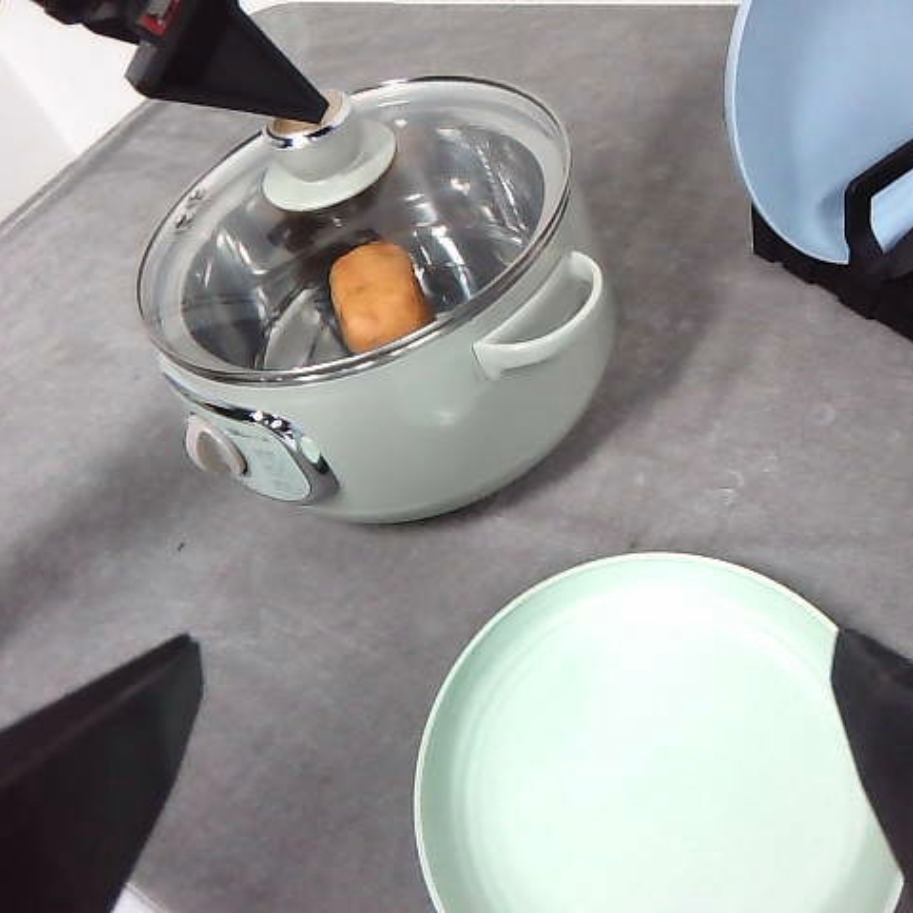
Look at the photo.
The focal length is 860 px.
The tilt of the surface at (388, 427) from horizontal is 84 degrees.
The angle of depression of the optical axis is 48 degrees.
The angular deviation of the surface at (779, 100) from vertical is 14 degrees.
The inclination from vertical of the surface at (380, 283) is 79 degrees.
